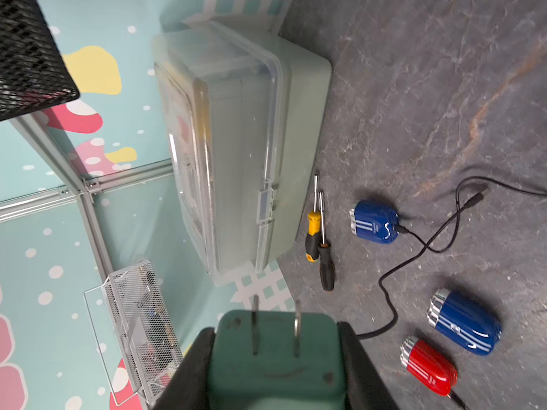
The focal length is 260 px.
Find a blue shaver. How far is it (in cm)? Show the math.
Pixel: (457, 316)
Edge pixels: (452, 339), (475, 303)
Apparent size = √((475 - 452)² + (339 - 303)²) = 43 px
Physical size ≈ 5.0 cm
Depth = focal length × physical size / apparent size = 260 × 5.0 / 43 = 30.2 cm
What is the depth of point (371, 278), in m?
0.45
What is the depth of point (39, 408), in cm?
56.4
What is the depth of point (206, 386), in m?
0.07
